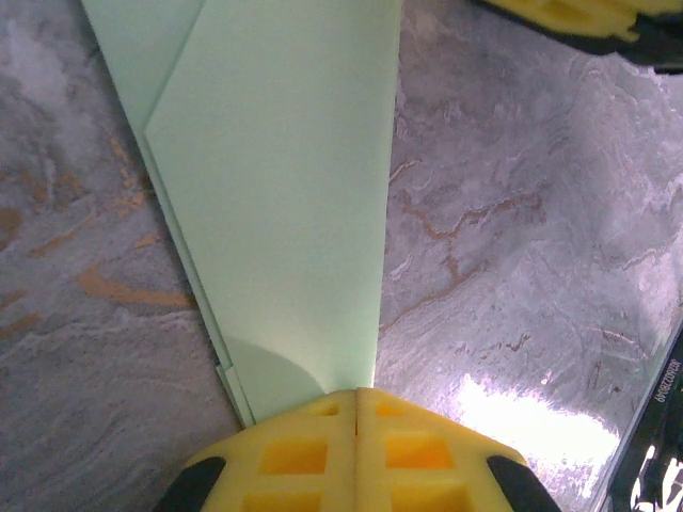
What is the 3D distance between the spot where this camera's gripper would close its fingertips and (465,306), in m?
0.049

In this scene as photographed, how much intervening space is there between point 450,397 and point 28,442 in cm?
10.1

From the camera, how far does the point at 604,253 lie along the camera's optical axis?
0.635ft

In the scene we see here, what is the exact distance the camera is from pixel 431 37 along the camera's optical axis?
0.099 meters

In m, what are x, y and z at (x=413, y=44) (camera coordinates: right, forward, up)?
(0.015, 0.095, 0.049)

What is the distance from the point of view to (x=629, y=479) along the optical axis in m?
0.255

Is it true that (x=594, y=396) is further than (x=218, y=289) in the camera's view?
Yes

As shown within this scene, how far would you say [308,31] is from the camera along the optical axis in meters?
0.074

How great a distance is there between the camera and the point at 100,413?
0.062m

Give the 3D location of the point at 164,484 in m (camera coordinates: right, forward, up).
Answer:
(-0.031, 0.070, -0.038)

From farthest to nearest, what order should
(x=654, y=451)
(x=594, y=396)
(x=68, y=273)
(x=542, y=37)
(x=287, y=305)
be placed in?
(x=654, y=451), (x=594, y=396), (x=542, y=37), (x=287, y=305), (x=68, y=273)

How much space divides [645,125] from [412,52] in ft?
0.590

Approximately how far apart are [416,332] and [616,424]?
0.685ft

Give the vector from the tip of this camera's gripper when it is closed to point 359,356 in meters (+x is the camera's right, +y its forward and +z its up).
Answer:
(0.001, 0.000, 0.013)

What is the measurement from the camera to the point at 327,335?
8.6cm

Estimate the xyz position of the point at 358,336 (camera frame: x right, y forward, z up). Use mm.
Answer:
(2, 92, -17)

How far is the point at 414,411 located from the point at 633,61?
0.300 feet

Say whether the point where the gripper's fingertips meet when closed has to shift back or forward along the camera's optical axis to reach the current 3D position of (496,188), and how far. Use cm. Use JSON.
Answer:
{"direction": "forward", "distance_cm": 3.3}

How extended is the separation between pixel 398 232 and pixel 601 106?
0.129 meters

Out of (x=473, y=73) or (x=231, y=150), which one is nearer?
(x=231, y=150)

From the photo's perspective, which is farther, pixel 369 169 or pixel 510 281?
pixel 510 281

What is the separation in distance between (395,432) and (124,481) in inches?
1.73

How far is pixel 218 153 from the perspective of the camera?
0.219 ft

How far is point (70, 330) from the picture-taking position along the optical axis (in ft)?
0.190

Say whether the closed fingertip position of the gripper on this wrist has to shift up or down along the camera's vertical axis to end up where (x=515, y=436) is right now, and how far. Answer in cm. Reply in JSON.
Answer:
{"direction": "down", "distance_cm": 3.3}

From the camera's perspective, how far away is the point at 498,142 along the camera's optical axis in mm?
124

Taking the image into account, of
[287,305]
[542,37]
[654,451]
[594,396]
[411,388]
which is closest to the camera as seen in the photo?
[287,305]
